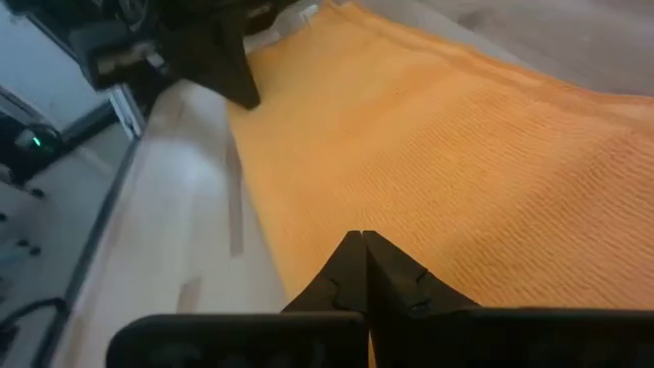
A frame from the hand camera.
From where the picture was taken, point (x=298, y=349) is about 1.4 inches away.
The estimated depth of point (x=425, y=257) from the camera is 4.6 inches.
The depth of point (x=241, y=351) is 1.4 inches.
The depth of point (x=301, y=336) is 1.4 inches.
Measured in 3D, the distance from point (x=365, y=257) to point (x=298, y=349) is 2.0 inches.
From the look of it, point (x=365, y=257) is 3.3 inches from the camera.
Comparing point (x=354, y=303) with point (x=225, y=25), the nearer to the camera is point (x=354, y=303).
